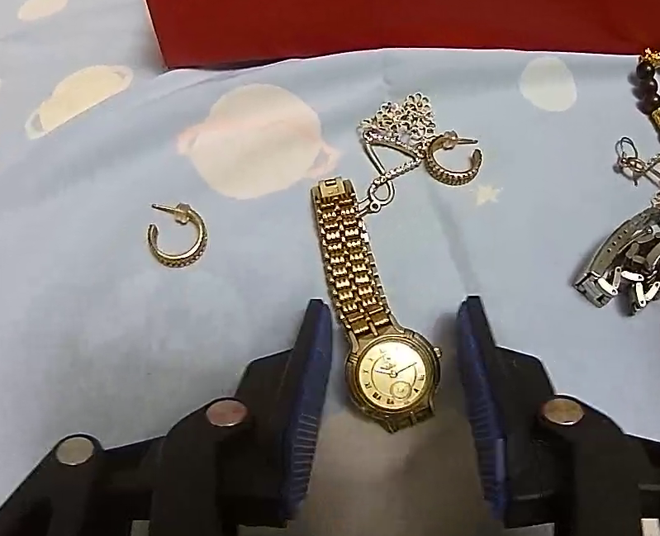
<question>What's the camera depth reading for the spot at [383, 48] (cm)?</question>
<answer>16.4 cm</answer>
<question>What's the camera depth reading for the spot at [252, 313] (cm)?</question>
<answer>13.1 cm</answer>
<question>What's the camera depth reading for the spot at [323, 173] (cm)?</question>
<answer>14.8 cm</answer>
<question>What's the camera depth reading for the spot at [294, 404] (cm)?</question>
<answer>9.0 cm</answer>
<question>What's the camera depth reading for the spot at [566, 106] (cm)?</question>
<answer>15.9 cm</answer>
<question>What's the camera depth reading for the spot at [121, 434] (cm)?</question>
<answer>11.7 cm</answer>
